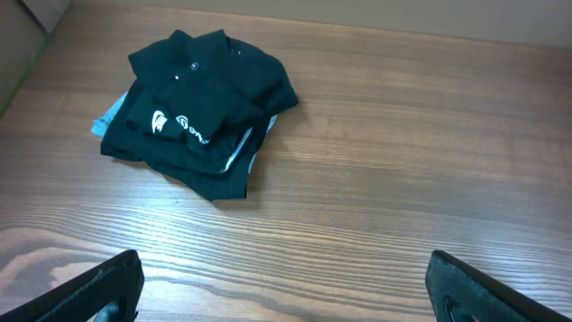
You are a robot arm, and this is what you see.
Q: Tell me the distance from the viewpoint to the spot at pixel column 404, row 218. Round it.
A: 51 cm.
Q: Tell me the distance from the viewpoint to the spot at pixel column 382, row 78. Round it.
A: 65 cm.
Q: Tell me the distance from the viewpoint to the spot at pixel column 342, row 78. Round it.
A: 64 cm.
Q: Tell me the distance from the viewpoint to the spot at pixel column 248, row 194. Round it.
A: 52 cm.
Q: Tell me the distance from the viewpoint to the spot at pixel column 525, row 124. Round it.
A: 61 cm.
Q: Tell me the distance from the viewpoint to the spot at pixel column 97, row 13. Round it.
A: 70 cm.
